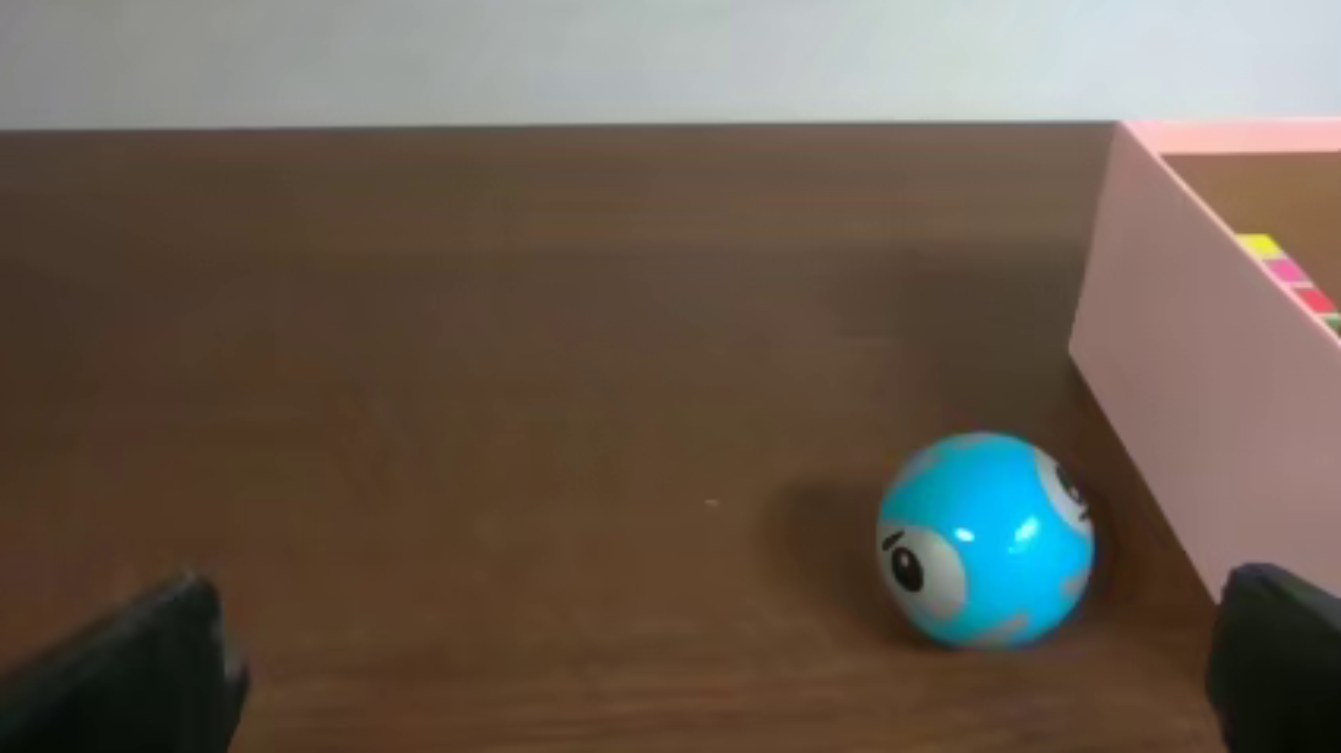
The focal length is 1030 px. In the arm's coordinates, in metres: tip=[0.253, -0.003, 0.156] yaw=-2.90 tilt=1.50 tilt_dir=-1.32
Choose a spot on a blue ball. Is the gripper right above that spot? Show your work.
Blue ball: at (988, 539)
Spot straight below the gripper: below the image
Error right in the image ≈ 0.067 m
Error up in the image ≈ 0.128 m
Image right, in the arm's axes = (cos(yaw), sin(yaw)) = (cos(-2.90), sin(-2.90)) = (-0.971, -0.239)
Image up, in the arm's axes = (-sin(yaw), cos(yaw)) = (0.239, -0.971)
Move = error right × image right + error up × image up = 0.067 × (-0.971, -0.239) + 0.128 × (0.239, -0.971) = (-0.034, -0.140) m
Goal = tip + move = (0.253, -0.003) + (-0.034, -0.140) = (0.219, -0.143) m
Length of the move = √((-0.034)² + (-0.140)²) = 0.144 m
Lined up (within 0.02 m)? 0.144 ≥ 0.02, so no
